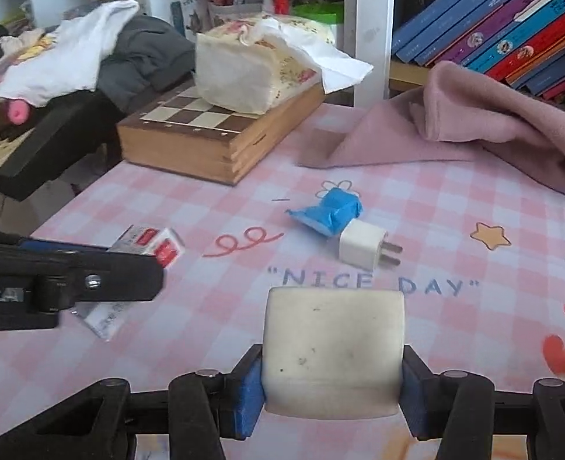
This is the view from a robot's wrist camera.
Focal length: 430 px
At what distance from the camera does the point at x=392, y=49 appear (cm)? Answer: The depth is 55.3cm.
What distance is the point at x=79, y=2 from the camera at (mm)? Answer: Close to 908mm.
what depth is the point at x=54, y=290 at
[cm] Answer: That's 10.3cm.
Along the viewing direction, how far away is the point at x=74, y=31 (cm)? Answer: The depth is 55.6cm.
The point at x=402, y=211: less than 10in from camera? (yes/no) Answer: No
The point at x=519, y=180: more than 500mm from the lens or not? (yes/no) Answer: No
